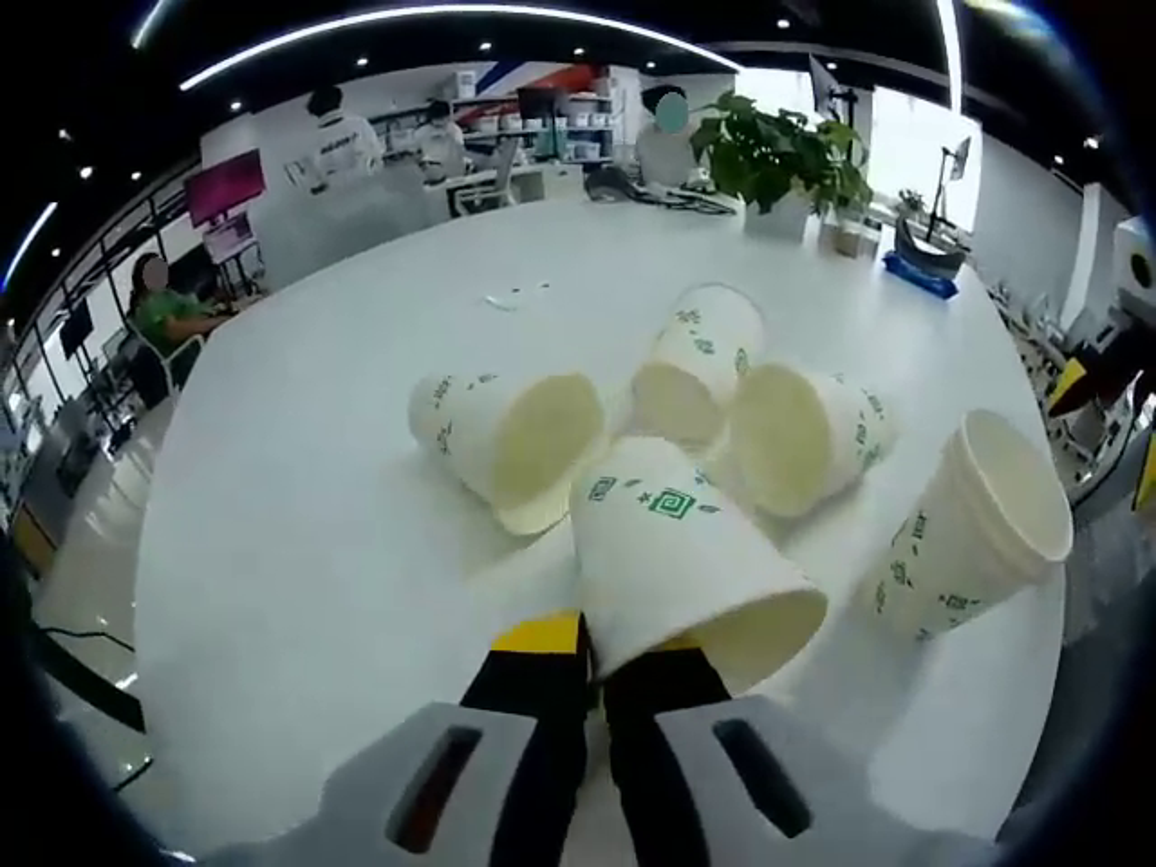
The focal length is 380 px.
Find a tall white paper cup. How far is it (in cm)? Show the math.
Position in the image: (708, 344)
Edge pixels: (656, 342), (736, 384)
Size in pixels = sqrt((736 - 656)^2 + (384 - 342)^2) = 90 px
True size ≈ 4.8 cm
Distance = focal length * true size / size in pixels = 380 * 4.8 / 90 = 20.3 cm
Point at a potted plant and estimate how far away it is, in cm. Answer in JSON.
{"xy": [792, 170], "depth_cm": 50.9}
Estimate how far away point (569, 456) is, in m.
0.178
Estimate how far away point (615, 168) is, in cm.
85.4
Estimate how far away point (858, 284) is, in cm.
44.6
